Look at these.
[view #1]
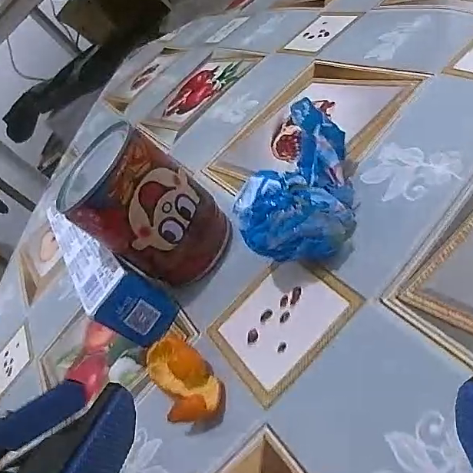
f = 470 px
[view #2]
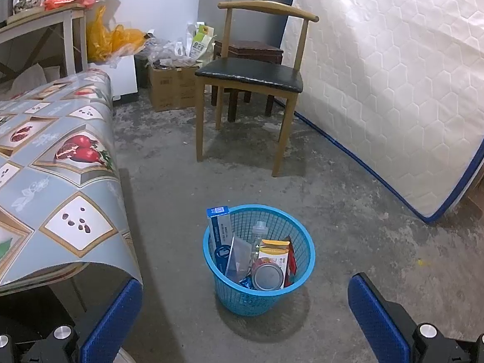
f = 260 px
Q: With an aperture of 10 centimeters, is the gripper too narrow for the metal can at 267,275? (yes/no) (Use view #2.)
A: no
